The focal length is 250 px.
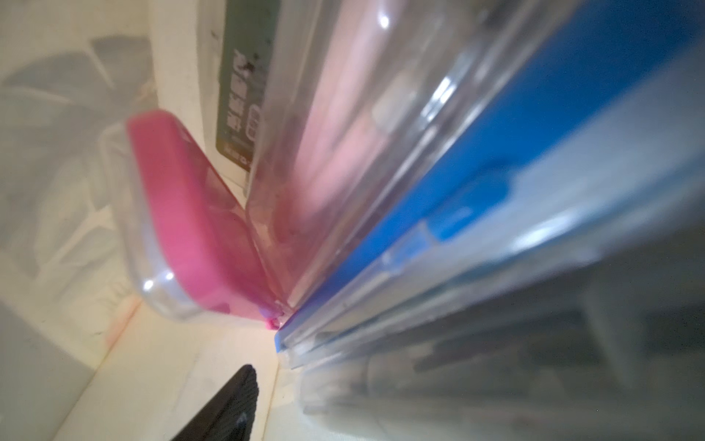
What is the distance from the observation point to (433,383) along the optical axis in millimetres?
113

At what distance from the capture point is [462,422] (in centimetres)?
7.1

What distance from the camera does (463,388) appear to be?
3.95 inches

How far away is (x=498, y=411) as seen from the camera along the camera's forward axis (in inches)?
3.49
